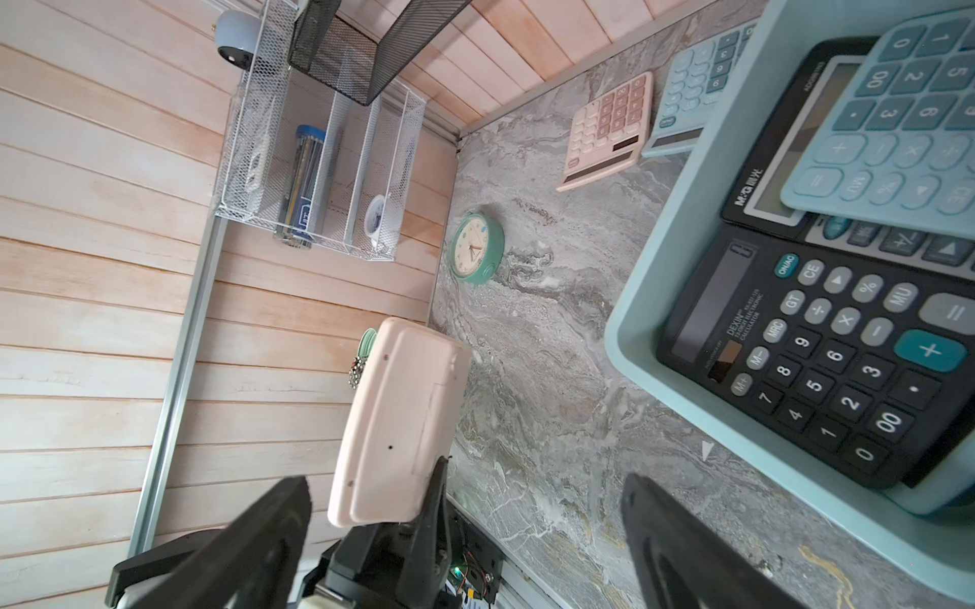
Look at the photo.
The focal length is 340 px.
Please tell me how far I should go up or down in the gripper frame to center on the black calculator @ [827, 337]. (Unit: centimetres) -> 3.3 down
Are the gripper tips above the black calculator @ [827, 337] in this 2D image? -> no
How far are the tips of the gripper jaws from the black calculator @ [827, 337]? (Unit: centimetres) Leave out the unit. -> 27.2
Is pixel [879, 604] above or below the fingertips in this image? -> below
